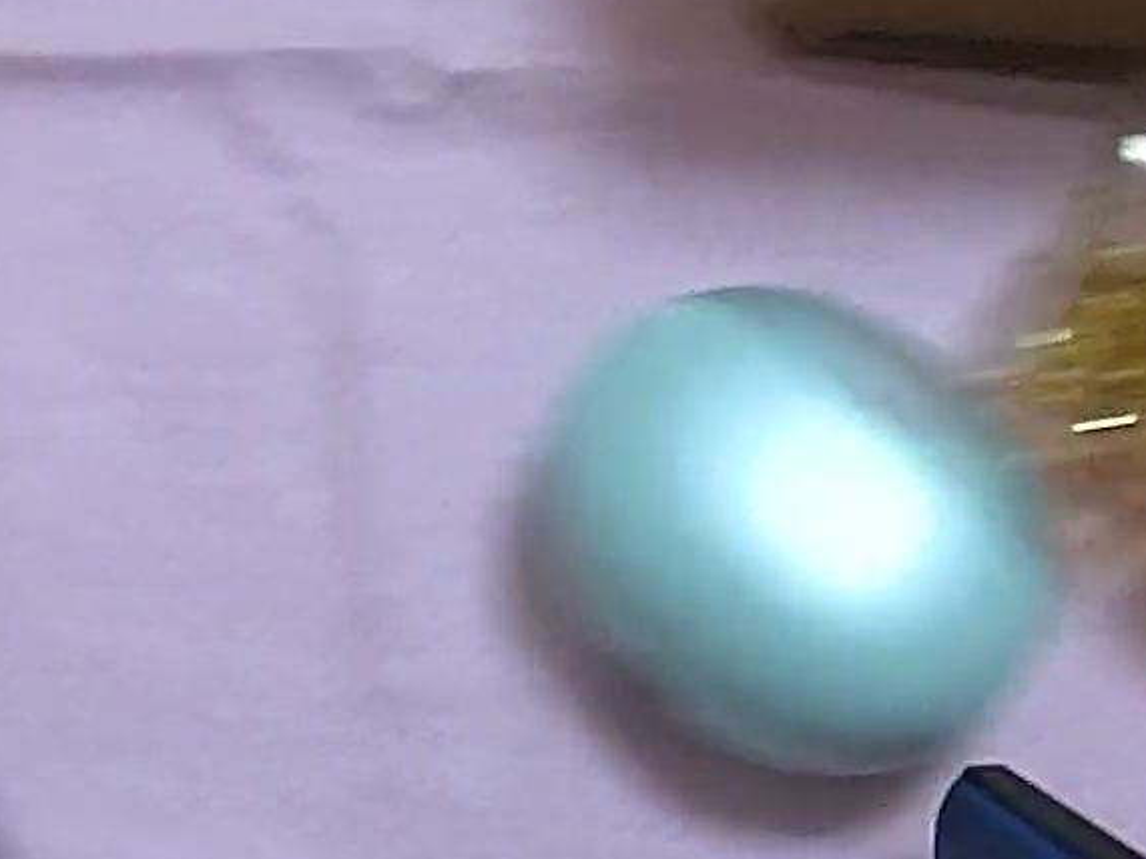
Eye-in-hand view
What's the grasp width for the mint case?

2.3 inches

